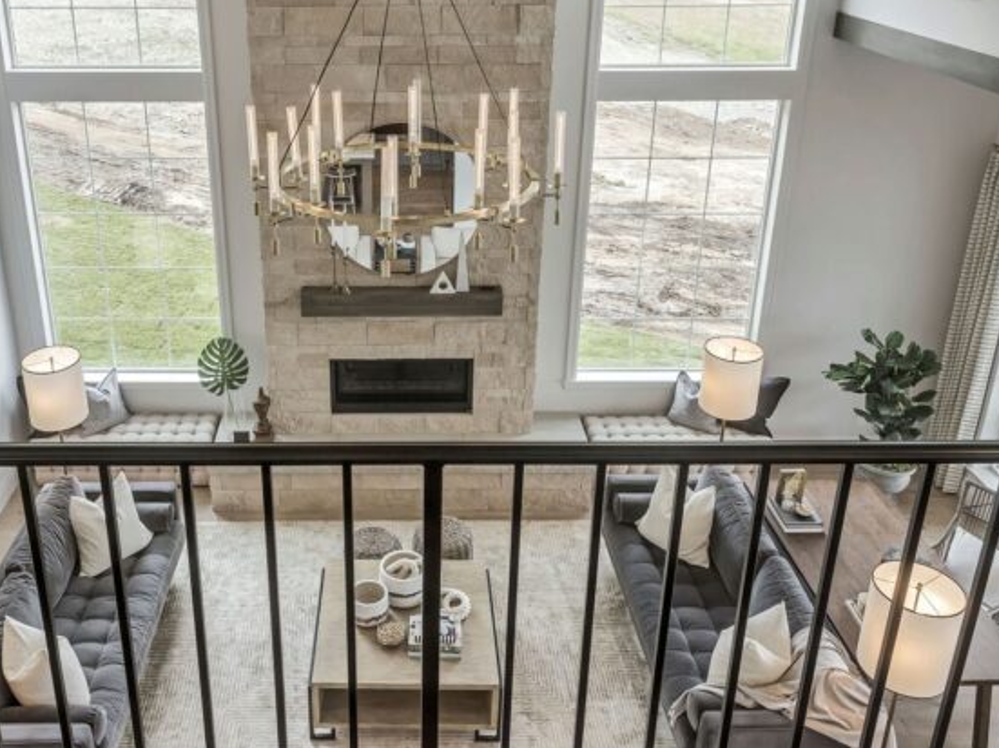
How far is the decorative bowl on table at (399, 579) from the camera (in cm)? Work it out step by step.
Endpoints: (401, 550), (401, 610)
Actual size ≈ 29.3 cm
Apparent size = 610 - 550 = 60 px
Focal length ≈ 980 px
Distance = focal length * actual size / apparent size = 980 * 29.3 / 60 = 478.6 cm
